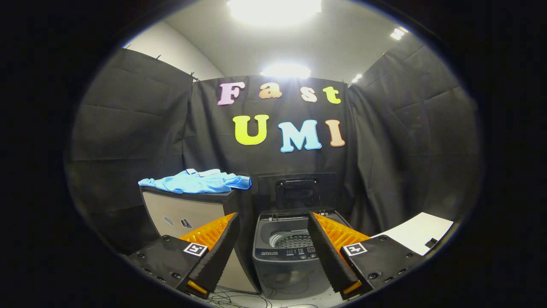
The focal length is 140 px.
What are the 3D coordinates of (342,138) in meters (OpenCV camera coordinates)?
(0.618, -0.230, 1.216)

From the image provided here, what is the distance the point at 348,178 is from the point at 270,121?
95.0 cm

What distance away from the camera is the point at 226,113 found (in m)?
1.168

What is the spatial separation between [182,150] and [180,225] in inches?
36.02

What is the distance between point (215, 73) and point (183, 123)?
5.733 feet

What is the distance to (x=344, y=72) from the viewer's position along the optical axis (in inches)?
87.83

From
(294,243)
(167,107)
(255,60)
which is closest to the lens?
(294,243)

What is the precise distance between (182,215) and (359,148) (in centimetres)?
132.8

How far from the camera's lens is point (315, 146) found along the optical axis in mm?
1170

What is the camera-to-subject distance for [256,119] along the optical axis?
3.934 ft

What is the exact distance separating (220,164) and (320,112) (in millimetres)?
1068

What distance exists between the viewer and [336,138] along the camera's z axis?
1.207 m

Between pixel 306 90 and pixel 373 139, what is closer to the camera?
pixel 373 139

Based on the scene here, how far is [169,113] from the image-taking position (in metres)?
0.851

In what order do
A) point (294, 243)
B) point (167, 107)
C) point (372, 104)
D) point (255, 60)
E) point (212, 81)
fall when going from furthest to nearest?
point (255, 60), point (212, 81), point (372, 104), point (167, 107), point (294, 243)

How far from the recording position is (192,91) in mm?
1079

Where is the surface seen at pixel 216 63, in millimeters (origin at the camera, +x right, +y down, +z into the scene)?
(-1183, -2151, 1903)

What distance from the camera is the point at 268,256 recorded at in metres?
0.342

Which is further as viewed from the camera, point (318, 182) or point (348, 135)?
point (348, 135)

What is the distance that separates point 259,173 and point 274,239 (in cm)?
68.9

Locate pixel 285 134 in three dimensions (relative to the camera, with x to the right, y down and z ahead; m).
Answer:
(0.074, -0.250, 1.179)

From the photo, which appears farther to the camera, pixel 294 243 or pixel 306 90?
pixel 306 90

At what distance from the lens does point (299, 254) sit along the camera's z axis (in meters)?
0.343
